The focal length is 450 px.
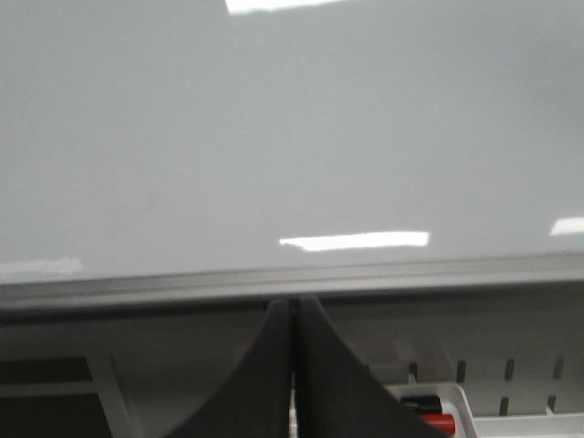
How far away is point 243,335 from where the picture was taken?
13.33 inches

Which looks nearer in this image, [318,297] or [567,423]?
[318,297]

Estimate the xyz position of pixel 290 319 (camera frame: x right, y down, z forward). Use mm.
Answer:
(-1, 25, 99)

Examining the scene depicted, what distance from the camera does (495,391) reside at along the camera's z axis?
1.265 ft

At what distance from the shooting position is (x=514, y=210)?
0.969ft

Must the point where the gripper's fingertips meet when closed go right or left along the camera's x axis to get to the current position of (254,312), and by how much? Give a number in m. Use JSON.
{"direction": "left", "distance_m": 0.030}

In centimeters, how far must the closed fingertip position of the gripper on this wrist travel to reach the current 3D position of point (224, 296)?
18.6

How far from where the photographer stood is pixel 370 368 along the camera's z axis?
1.236ft

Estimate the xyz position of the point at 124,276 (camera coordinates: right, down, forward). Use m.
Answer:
(-0.117, 0.046, 0.307)

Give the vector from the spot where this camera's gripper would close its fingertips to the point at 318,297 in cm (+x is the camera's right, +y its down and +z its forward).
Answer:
(1.4, 2.6, 17.6)

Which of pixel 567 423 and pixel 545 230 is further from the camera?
pixel 567 423

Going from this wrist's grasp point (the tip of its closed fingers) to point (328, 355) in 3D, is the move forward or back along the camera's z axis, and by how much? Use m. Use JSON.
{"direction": "back", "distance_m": 0.033}

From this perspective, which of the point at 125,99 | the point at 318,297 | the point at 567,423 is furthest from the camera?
the point at 567,423

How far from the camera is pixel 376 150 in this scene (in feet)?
0.992

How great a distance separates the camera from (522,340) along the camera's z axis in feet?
1.175

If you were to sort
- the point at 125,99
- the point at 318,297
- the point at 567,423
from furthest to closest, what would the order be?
the point at 567,423, the point at 125,99, the point at 318,297

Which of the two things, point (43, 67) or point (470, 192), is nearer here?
point (470, 192)

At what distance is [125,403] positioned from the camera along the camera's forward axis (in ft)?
1.272

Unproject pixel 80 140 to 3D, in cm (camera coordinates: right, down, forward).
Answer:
(-15.1, -4.9, 31.7)

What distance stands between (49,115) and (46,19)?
7.0cm

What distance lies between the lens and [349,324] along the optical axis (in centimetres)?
34.2

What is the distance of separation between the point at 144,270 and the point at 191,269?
32 millimetres

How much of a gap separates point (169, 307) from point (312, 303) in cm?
21.5

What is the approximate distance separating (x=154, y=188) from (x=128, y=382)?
7.20 inches

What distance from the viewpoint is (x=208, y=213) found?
1.004 feet

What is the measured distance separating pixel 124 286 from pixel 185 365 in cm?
10.9

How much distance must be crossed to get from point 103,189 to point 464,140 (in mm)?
249
